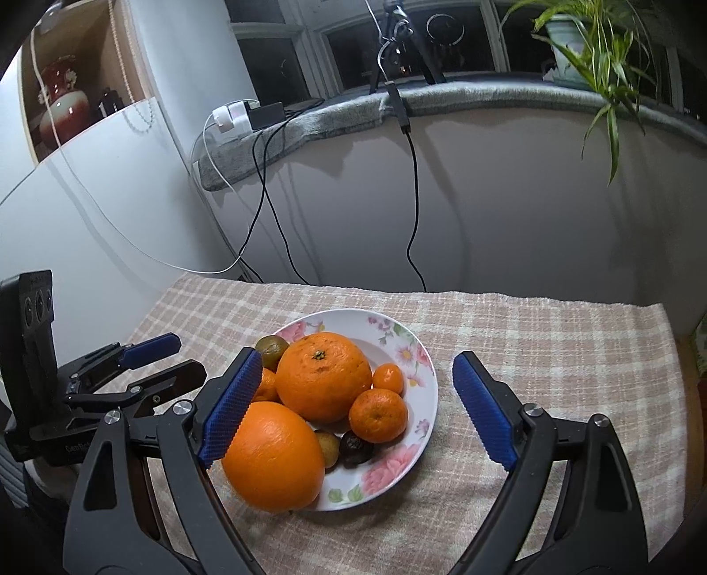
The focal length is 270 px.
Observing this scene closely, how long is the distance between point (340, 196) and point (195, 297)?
0.998 ft

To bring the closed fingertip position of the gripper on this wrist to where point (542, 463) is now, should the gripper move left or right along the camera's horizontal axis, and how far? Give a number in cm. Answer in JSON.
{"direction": "right", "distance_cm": 4.7}

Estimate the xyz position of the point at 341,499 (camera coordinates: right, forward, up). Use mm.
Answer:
(-9, 132, -140)

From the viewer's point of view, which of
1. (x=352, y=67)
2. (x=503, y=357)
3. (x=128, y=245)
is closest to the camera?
(x=503, y=357)

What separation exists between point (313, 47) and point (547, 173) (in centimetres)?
104.8

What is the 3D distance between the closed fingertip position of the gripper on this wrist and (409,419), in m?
0.082

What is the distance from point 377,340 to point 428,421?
3.55 inches

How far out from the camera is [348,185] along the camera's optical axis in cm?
40.4

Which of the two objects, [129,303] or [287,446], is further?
[129,303]

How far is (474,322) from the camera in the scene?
24.2 cm

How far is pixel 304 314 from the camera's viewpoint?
317 mm

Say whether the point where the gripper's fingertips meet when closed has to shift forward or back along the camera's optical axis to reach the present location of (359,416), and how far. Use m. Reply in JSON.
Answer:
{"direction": "forward", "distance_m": 0.029}

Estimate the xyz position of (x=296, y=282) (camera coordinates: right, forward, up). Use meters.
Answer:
(-0.140, 0.631, -0.006)

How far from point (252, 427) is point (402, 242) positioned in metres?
0.369

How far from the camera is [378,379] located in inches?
7.53

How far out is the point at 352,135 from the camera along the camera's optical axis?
0.342 meters

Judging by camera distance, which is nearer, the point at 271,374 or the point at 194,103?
the point at 271,374

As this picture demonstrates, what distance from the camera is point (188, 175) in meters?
0.503

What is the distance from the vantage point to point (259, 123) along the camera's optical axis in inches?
15.89

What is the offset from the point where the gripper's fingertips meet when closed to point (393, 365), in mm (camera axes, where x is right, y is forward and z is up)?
(28, 71, -29)

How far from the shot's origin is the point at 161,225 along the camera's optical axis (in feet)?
1.514

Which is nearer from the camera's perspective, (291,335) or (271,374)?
(271,374)

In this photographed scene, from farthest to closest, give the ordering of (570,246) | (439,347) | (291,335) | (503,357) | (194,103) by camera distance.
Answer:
1. (194,103)
2. (570,246)
3. (291,335)
4. (439,347)
5. (503,357)

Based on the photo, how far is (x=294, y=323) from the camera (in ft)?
0.855

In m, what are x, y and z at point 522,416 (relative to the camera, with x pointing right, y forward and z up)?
(0.053, 0.066, -0.043)

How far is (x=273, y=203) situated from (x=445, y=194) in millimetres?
314

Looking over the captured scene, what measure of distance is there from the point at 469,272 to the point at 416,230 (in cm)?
11.7
